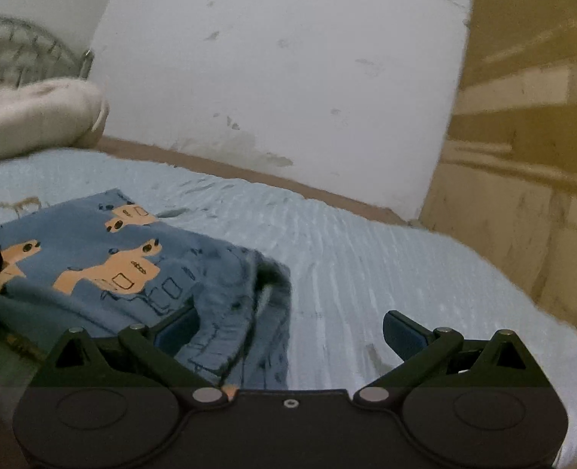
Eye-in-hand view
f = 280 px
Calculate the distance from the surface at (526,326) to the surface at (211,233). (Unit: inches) roughly 17.5 in
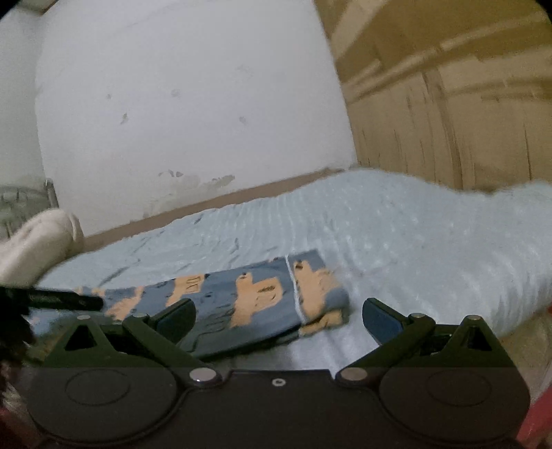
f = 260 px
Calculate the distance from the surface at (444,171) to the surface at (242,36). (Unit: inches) roughly 54.8 in
